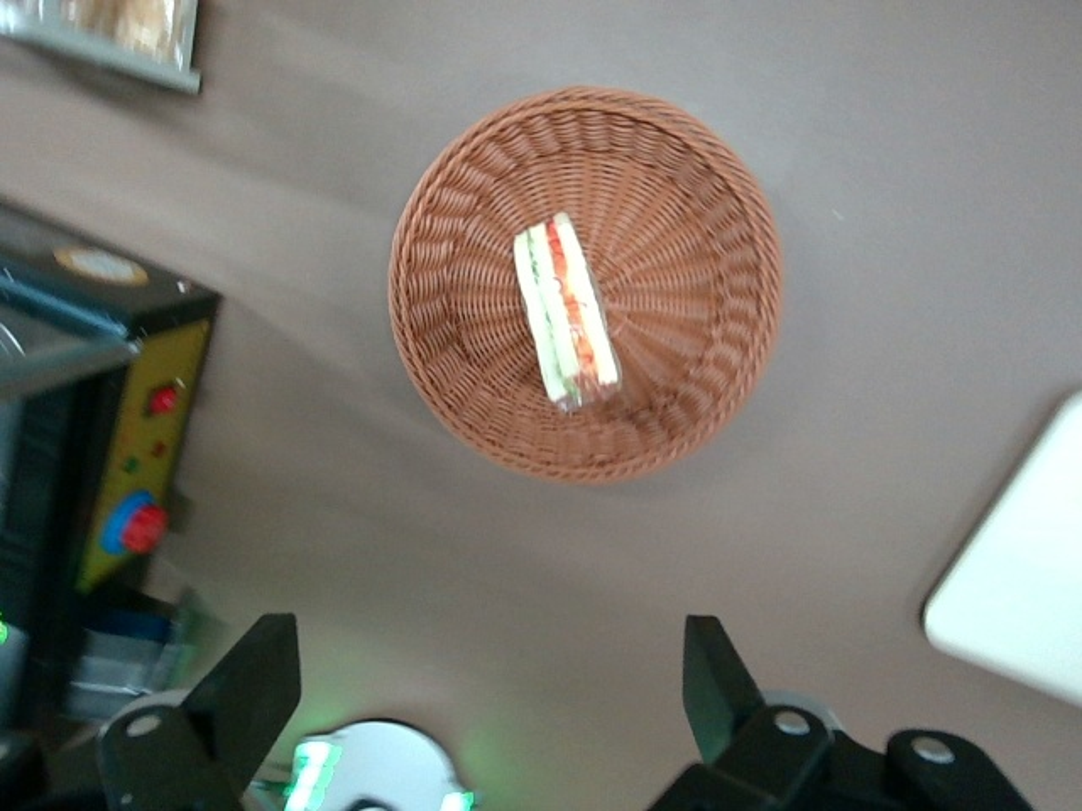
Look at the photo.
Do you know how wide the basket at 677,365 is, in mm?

I'd estimate 292mm.

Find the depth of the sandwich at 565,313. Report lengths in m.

The sandwich at 565,313 sits about 0.458m away.

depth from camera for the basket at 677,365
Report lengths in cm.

Approximately 54.3cm.

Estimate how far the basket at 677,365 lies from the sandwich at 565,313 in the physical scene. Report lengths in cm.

About 13.1cm, straight-line.

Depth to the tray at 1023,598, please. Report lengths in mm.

Approximately 598mm.

